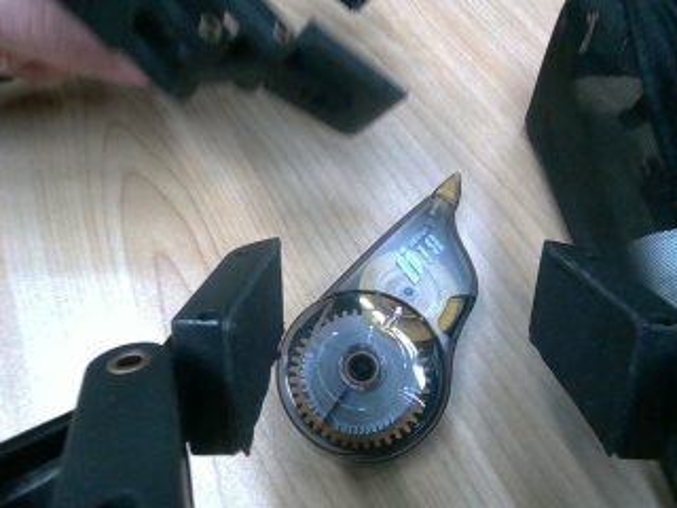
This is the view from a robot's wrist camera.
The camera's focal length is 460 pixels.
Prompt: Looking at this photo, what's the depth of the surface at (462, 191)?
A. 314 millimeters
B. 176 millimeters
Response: B

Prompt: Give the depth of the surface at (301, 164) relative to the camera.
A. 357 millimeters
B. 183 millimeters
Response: B

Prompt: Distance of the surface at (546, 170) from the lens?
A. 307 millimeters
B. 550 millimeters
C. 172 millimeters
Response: C

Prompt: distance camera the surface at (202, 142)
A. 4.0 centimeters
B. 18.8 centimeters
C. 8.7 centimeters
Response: B

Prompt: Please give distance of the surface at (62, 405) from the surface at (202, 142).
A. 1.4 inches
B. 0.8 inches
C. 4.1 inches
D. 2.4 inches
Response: C

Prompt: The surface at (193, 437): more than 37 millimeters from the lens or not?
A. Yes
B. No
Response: A

